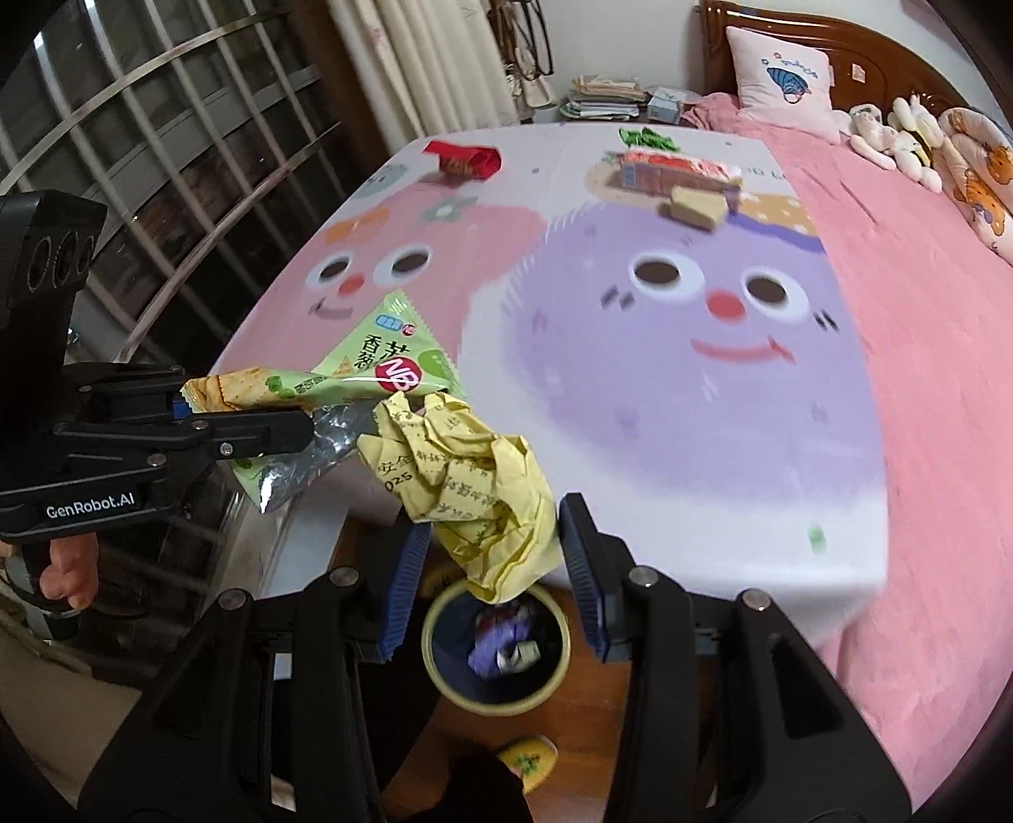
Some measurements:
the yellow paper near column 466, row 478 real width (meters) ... 0.037
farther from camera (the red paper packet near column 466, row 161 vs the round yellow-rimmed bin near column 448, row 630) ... round yellow-rimmed bin
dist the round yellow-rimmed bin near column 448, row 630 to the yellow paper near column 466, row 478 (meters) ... 0.624
